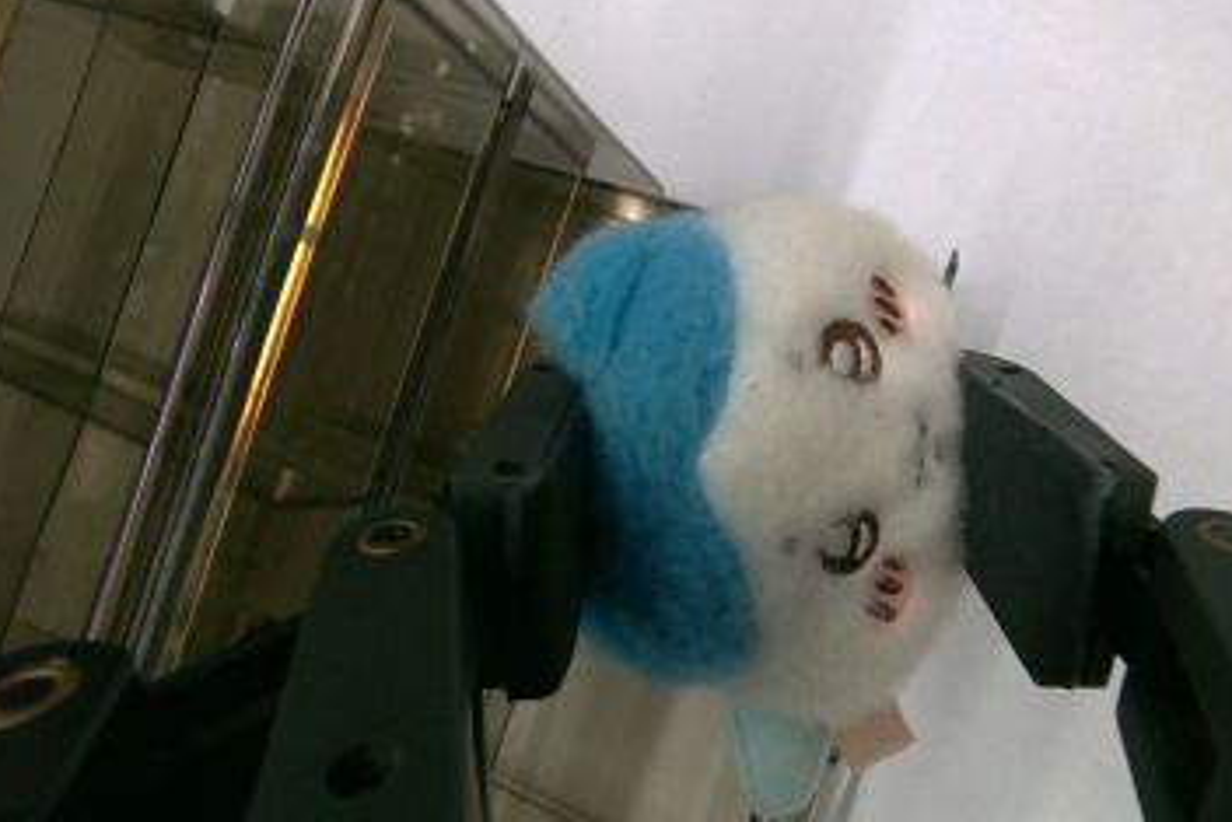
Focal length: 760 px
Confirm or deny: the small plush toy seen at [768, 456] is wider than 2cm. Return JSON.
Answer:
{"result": true}
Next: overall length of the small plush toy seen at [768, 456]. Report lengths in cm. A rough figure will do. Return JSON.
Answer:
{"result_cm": 7}
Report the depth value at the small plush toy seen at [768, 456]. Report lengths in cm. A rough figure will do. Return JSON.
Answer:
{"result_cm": 7}
